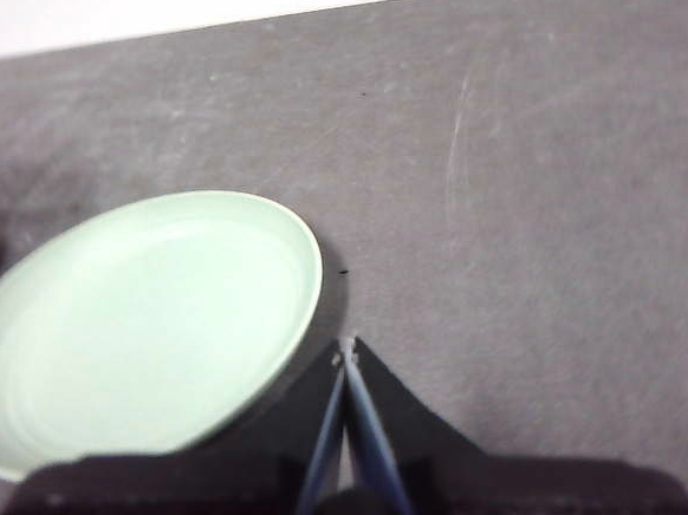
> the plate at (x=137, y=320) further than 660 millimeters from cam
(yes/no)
No.
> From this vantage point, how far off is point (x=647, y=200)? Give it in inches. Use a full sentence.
Along the camera's viewing axis, point (x=647, y=200) is 12.5 inches out.
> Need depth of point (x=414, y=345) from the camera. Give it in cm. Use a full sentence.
The estimated depth of point (x=414, y=345) from the camera is 26.4 centimeters.
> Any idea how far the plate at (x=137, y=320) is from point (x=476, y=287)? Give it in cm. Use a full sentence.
The straight-line distance between the plate at (x=137, y=320) and point (x=476, y=287) is 19.1 centimeters.
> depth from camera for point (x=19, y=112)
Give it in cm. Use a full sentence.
Looking through the camera, point (x=19, y=112) is about 60.2 centimeters away.
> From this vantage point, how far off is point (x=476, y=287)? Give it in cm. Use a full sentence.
Looking through the camera, point (x=476, y=287) is about 28.6 centimeters away.
